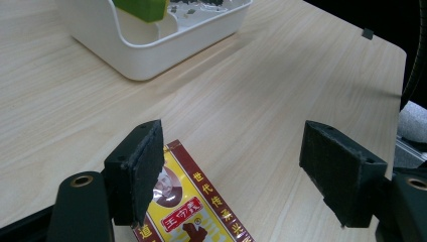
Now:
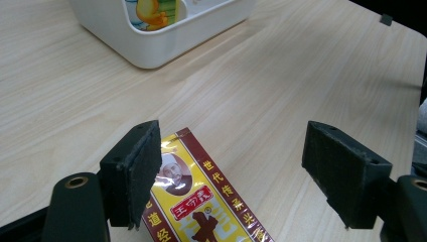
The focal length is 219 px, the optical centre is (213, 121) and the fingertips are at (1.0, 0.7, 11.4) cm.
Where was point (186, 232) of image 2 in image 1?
out of view
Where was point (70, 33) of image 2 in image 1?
[62, 45]
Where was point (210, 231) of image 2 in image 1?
out of view
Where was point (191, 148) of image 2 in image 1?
[182, 160]
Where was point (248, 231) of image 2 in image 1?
[236, 241]
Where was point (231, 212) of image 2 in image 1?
[220, 222]
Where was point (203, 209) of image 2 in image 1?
[193, 220]
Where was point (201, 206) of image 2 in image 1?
[191, 217]
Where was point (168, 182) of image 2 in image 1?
[159, 193]
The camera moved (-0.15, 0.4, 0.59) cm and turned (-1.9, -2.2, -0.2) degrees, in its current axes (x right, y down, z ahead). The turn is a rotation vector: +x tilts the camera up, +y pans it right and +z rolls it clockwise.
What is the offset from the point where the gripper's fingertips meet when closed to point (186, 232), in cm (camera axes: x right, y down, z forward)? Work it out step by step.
Same point in image 1: out of view, so can't triangulate
Depth ≈ 12.8 cm
Right of the camera = (x - centre x) × depth / focal length = (186 - 213) × 12.8 / 219 = -1.6 cm
Down from the camera = (y - centre y) × depth / focal length = (232 - 121) × 12.8 / 219 = 6.5 cm
From the fingertips = (right, down, depth) - fingertips = (-1.6, 6.5, 12.8) - (1.0, 0.7, 11.4) = (-2.6, 5.8, 1.4) cm
Is that point where the fingertips would close? no
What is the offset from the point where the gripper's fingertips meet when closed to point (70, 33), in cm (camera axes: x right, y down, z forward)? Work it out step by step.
Same point in image 1: (62, 45)
Lens distortion: small
Corrected for the turn = (62, 45) rotated by (1.9, 2.2, 0.2) degrees = (73, 38)
Disparity in y = 38 - 33 = 5 px, too small to triangulate
Depth ≈ 24.6 cm
Right of the camera = (x - centre x) × depth / focal length = (70 - 213) × 24.6 / 219 = -16.1 cm
Down from the camera = (y - centre y) × depth / focal length = (33 - 121) × 24.6 / 219 = -9.9 cm
From the fingertips = (right, down, depth) - fingertips = (-16.1, -9.9, 24.6) - (1.0, 0.7, 11.4) = (-17.1, -10.6, 13.2) cm
Is that point where the fingertips would close? no
